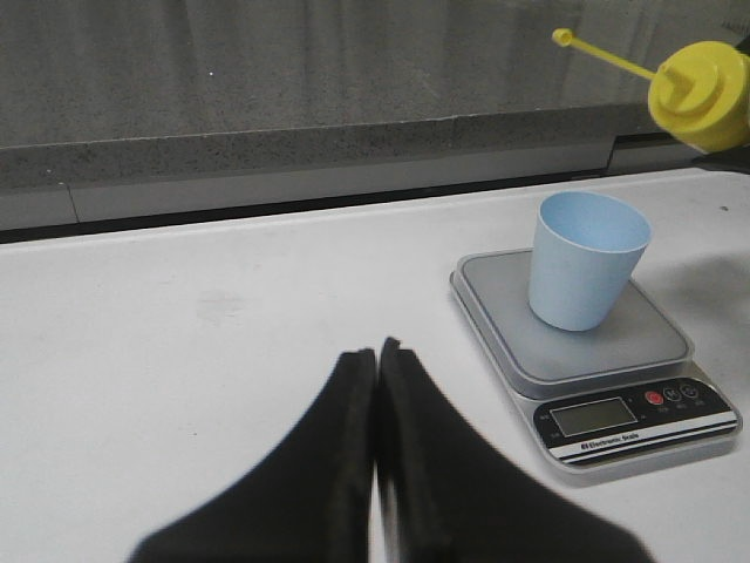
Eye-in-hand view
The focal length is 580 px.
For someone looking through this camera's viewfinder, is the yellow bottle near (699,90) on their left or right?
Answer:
right
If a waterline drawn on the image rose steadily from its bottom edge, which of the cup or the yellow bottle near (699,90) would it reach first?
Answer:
the cup
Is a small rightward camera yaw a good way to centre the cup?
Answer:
yes
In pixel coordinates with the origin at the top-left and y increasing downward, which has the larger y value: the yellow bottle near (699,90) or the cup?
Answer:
the cup
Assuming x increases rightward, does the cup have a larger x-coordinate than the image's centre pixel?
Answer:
yes
